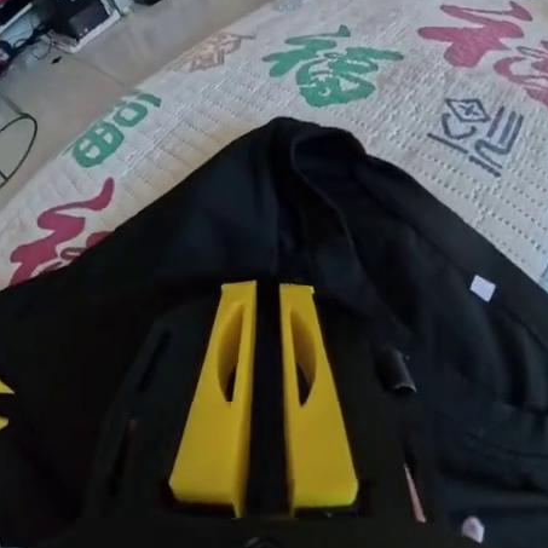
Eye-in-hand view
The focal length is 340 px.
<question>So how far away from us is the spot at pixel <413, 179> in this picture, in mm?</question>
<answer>214mm.</answer>
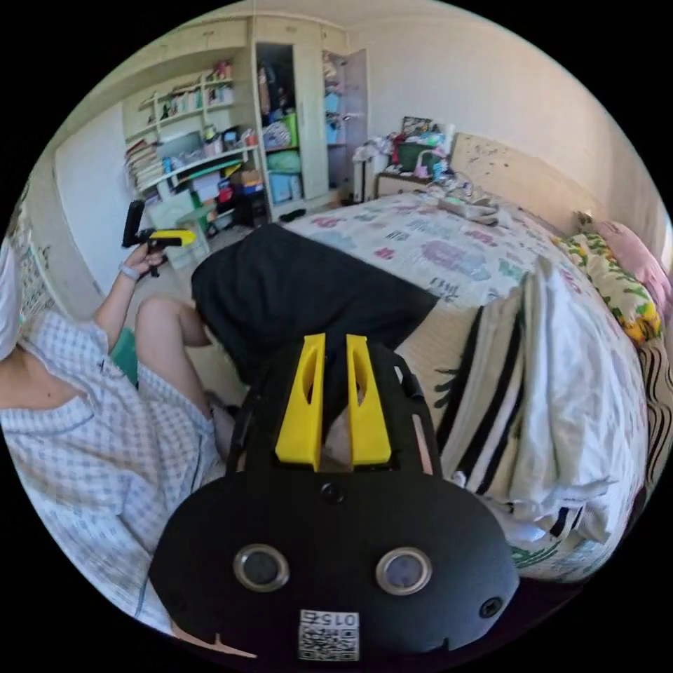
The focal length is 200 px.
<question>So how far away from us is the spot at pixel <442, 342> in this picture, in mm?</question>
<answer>332mm.</answer>
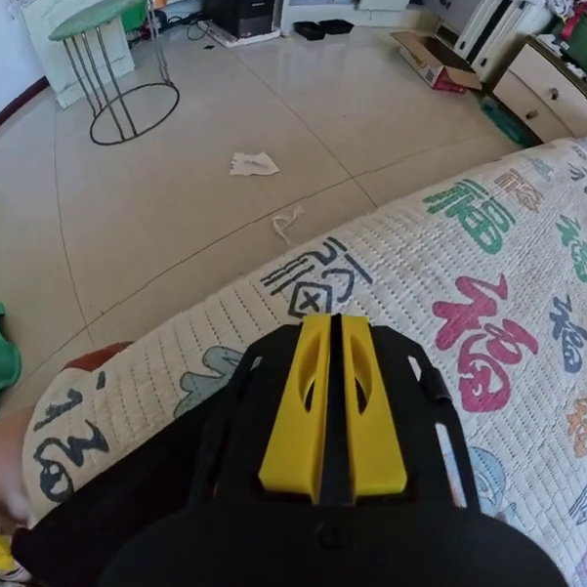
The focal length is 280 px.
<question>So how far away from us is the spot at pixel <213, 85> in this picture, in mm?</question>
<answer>1114mm.</answer>
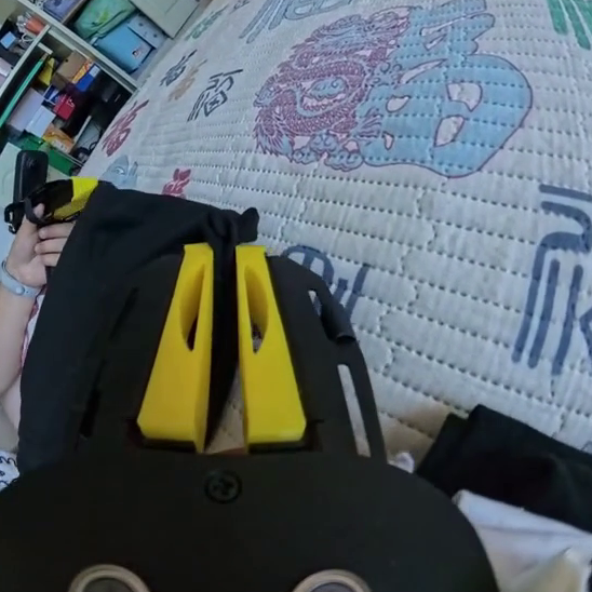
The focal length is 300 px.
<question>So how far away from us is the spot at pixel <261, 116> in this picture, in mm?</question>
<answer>244mm.</answer>
